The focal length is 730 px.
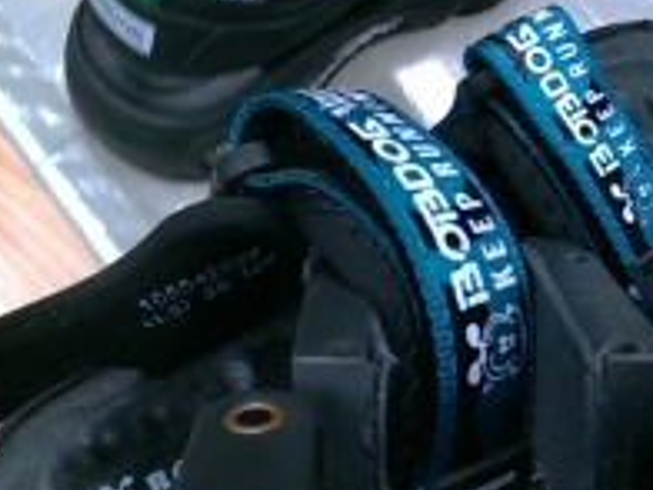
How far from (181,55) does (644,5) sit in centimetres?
15.9

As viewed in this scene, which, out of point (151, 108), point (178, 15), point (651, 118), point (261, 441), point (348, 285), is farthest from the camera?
point (151, 108)

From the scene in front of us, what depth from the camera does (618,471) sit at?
0.070 metres

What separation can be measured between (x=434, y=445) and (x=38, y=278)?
0.384 m

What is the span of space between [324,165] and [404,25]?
0.508 feet

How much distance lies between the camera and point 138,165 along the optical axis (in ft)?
0.742

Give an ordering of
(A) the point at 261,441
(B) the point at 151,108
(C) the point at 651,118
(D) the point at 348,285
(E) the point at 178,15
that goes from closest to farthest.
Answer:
(A) the point at 261,441 < (D) the point at 348,285 < (C) the point at 651,118 < (E) the point at 178,15 < (B) the point at 151,108

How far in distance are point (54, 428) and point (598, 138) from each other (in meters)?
0.082

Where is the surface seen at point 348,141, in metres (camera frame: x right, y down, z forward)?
(0.003, -0.012, 0.086)

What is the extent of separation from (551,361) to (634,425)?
1.2 centimetres

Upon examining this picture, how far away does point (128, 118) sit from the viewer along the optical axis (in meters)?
0.212

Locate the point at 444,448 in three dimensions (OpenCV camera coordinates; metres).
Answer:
(0.014, 0.023, 0.083)

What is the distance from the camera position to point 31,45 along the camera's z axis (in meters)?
0.246

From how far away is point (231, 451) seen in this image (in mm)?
65

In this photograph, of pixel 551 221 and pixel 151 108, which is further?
pixel 151 108

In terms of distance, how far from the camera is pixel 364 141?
0.086 metres

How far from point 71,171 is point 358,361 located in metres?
0.180

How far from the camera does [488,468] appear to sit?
87 millimetres

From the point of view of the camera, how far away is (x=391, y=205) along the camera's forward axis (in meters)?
0.080

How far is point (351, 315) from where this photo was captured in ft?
0.269

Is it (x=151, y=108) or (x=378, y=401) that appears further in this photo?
(x=151, y=108)

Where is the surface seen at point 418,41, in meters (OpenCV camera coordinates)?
(0.031, -0.069, 0.243)

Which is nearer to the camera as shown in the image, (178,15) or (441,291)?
(441,291)
